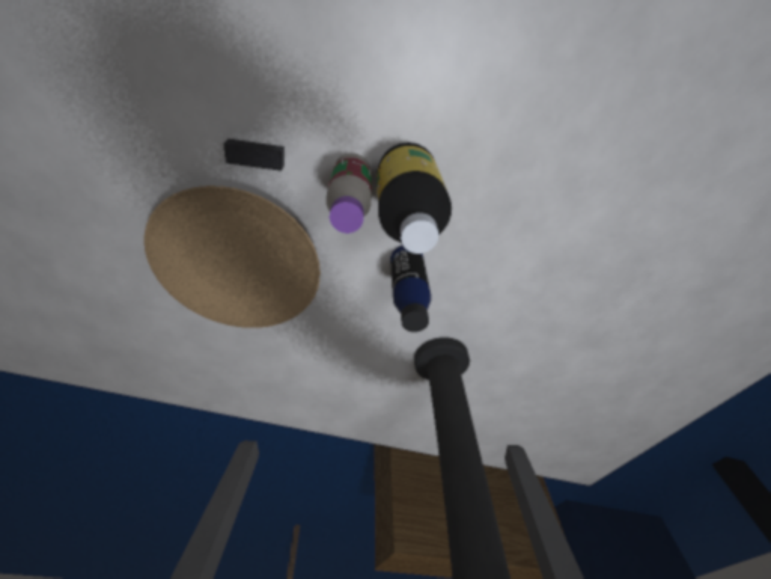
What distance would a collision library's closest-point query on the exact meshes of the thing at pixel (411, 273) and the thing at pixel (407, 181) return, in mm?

59

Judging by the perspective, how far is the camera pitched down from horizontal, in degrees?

52

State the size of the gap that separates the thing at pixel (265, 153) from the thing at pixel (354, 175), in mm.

53

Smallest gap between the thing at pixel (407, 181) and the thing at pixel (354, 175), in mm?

6

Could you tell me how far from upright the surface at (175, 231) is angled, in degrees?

66

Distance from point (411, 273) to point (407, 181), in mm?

129

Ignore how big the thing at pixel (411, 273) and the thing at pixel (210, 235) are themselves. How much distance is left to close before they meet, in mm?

89

